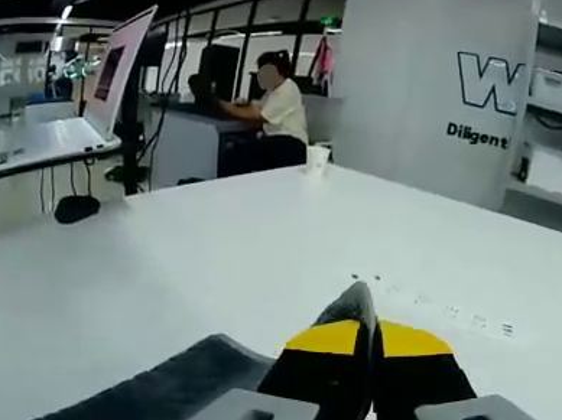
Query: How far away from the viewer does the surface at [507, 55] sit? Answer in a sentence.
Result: Its depth is about 1.69 m.
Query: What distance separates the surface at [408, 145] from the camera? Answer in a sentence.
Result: It's about 2.39 m away.
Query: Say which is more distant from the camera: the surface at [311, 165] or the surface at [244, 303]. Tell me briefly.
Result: The surface at [311, 165], by depth.
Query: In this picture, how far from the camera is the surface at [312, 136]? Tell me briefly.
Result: Approximately 2.55 m.
